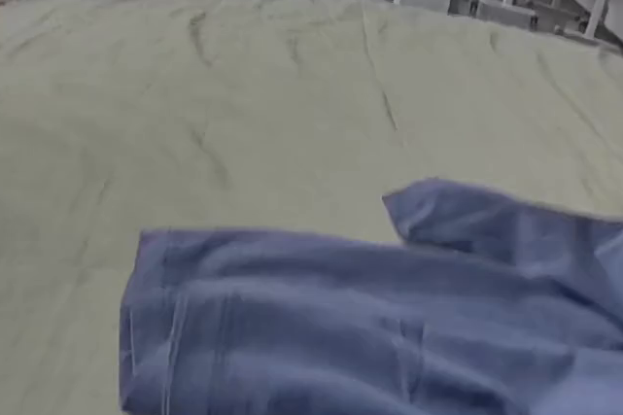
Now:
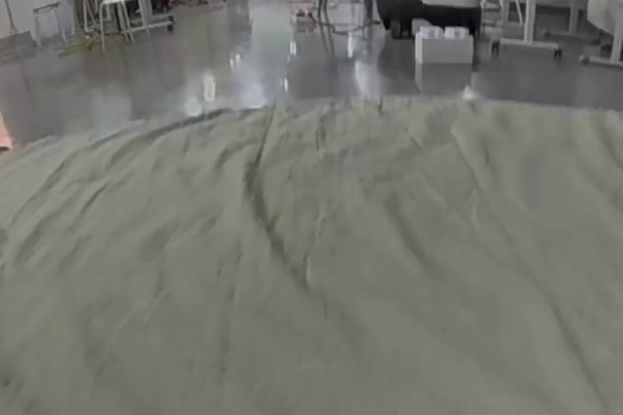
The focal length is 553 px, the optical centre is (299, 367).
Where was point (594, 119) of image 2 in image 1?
[496, 28]
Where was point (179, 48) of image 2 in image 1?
out of view
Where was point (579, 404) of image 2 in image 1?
[382, 130]
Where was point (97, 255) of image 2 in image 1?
[74, 52]
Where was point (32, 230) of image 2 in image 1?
[26, 42]
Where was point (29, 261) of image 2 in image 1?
[22, 56]
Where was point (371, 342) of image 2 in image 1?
[249, 92]
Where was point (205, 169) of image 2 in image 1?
[165, 17]
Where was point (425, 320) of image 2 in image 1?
[291, 88]
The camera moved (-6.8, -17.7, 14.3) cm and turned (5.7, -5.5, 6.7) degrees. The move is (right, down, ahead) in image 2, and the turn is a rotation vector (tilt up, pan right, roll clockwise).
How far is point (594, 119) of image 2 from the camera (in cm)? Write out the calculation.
Match in image 1: (496, 28)
Lens distortion: too large to triangulate
Depth by eye ≈ 63.3 cm
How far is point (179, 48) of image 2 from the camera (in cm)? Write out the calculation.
Match in image 1: out of view, so can't triangulate
Depth by eye ≈ 391.9 cm
